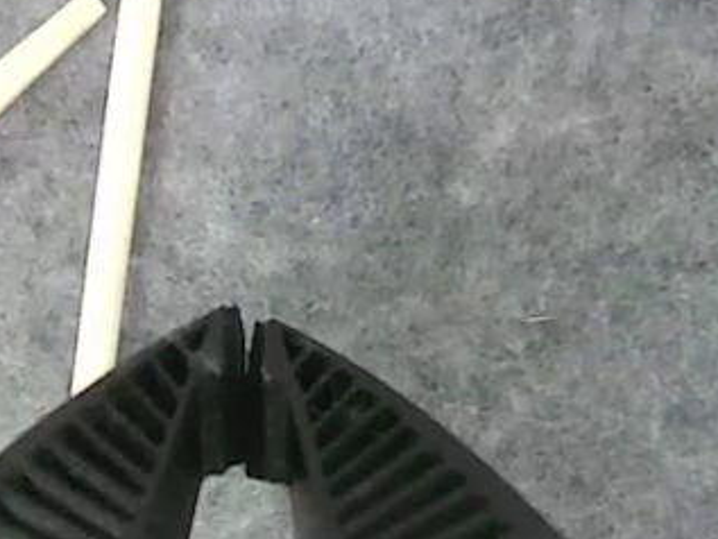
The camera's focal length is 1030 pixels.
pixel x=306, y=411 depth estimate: 113 mm
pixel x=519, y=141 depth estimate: 149 mm
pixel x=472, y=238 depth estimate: 150 mm
